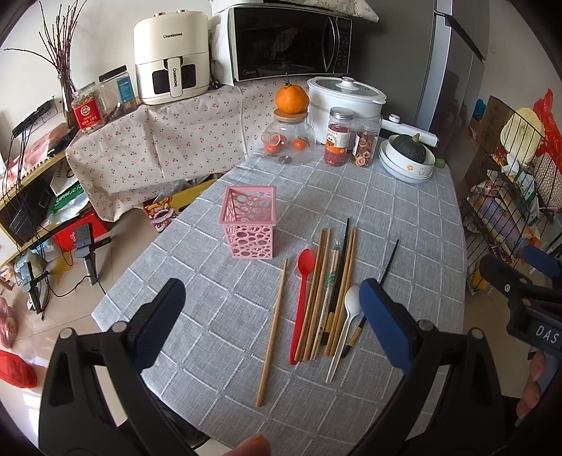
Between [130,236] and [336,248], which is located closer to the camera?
[336,248]

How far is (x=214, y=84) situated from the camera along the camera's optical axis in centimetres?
58.4

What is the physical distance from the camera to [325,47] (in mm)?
553

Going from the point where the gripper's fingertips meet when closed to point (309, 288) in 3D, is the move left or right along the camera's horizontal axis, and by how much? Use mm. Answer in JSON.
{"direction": "right", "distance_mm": 61}

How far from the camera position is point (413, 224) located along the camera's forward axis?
40.5cm

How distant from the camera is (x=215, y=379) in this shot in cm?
23.0

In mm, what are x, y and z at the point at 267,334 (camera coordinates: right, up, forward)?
(-5, -161, 278)

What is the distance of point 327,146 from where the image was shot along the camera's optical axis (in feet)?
1.68

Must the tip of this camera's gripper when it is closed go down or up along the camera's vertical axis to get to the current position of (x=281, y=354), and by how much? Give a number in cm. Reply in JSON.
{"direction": "down", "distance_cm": 14.9}

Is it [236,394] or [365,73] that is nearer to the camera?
[236,394]

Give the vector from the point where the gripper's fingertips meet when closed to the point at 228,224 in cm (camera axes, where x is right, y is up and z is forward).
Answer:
(-5.7, 3.0, 15.3)

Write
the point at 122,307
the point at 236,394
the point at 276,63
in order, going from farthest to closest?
the point at 276,63 > the point at 122,307 > the point at 236,394

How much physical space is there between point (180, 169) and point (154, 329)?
0.65 meters

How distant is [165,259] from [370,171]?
52.7cm

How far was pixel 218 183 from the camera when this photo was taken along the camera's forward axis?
0.49 metres

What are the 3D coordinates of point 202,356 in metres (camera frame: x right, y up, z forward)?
(-0.097, -0.191, 0.251)

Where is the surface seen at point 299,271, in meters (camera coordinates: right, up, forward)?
(0.046, -0.082, 0.343)

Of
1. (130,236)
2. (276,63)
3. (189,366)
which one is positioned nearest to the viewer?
(189,366)

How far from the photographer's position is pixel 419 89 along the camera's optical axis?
562mm

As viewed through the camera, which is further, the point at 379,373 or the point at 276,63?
the point at 276,63

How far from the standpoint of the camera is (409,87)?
0.59 metres

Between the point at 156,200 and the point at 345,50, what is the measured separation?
852 millimetres

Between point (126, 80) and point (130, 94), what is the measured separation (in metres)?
0.05

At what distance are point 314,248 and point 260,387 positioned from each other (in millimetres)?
245

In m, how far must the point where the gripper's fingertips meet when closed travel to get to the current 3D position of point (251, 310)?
0.20

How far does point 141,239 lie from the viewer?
702 mm

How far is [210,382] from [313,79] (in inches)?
29.43
